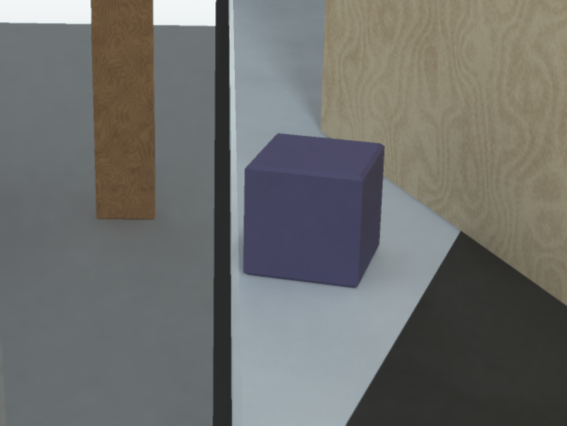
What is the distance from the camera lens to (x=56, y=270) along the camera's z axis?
2664mm

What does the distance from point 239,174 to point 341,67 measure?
2.54 inches

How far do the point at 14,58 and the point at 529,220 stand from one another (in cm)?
411.7

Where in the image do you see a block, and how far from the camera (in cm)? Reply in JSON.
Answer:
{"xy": [313, 209], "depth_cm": 38.3}

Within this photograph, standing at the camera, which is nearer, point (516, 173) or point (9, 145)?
point (516, 173)

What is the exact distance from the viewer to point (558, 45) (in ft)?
1.214

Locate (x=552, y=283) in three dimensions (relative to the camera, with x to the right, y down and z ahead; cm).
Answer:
(8.0, 2.1, 38.6)

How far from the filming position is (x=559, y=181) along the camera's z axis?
14.84 inches

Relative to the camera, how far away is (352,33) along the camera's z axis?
502 millimetres

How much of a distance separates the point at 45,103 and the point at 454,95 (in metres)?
3.510

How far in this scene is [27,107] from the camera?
3.794 metres

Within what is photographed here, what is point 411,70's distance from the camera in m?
0.458

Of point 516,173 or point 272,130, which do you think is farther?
point 272,130

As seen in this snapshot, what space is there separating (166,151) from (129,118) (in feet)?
1.882

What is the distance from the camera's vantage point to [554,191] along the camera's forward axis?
0.380 meters

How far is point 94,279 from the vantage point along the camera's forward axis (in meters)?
2.626

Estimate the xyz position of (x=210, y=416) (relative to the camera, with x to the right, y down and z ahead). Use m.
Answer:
(-0.119, 0.331, 2.111)

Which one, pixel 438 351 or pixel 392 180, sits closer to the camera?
pixel 438 351
